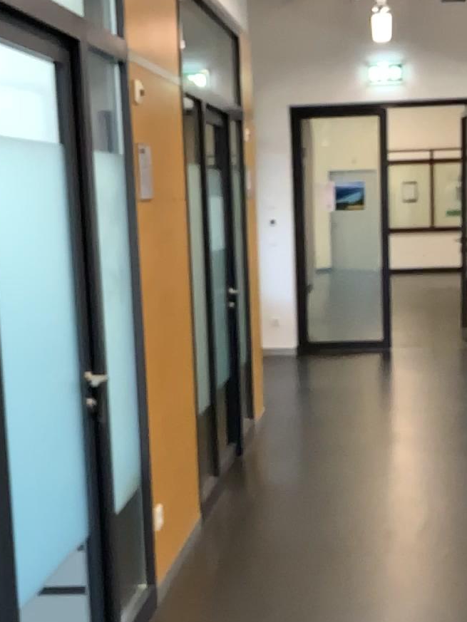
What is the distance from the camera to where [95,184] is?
11.9 feet

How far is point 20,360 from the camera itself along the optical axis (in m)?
3.92

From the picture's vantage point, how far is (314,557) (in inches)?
193

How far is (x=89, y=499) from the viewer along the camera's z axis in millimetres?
3733

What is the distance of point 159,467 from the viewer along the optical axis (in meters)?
4.87

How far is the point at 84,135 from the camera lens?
3612 millimetres

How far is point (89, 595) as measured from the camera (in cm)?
373
